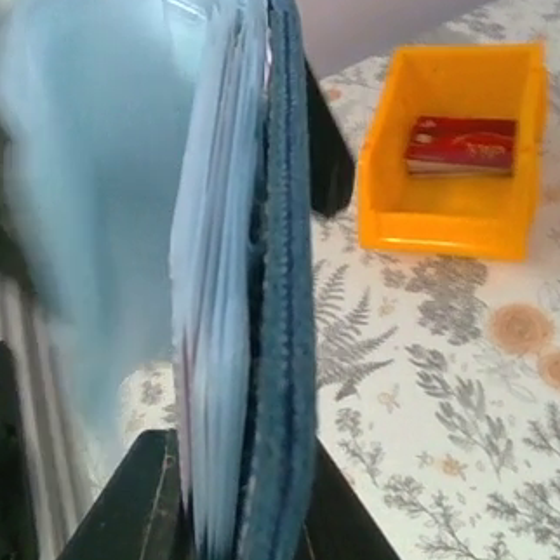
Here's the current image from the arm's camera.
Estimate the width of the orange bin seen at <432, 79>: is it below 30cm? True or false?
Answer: true
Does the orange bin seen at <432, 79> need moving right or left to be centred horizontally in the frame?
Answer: left
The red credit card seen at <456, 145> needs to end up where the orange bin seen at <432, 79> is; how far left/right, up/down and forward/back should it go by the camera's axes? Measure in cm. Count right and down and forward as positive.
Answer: (-1.7, -5.7, +1.1)
